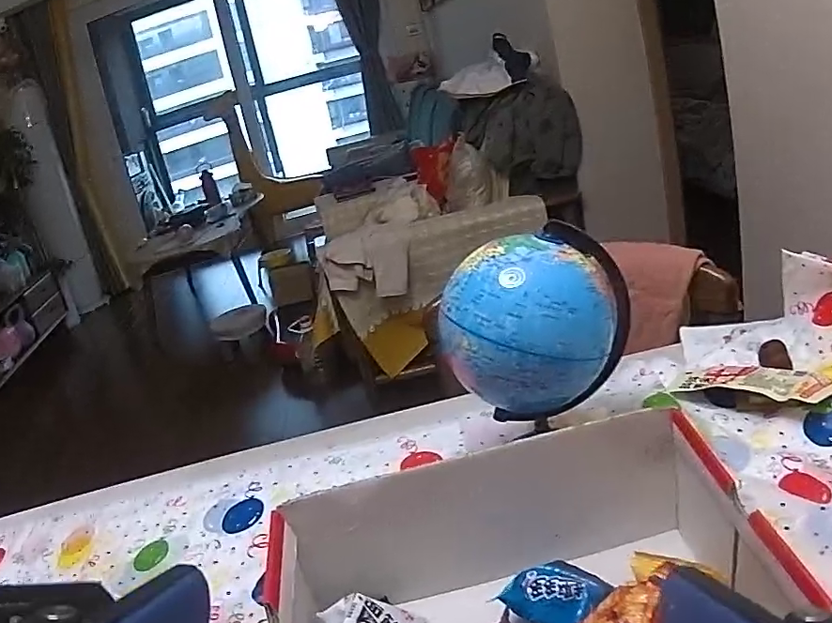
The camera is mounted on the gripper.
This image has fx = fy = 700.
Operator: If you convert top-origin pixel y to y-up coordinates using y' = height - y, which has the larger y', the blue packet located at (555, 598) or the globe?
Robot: The globe.
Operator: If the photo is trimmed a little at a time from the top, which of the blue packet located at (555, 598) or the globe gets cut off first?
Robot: The globe.
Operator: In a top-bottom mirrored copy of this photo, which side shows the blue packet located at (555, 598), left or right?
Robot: Right.
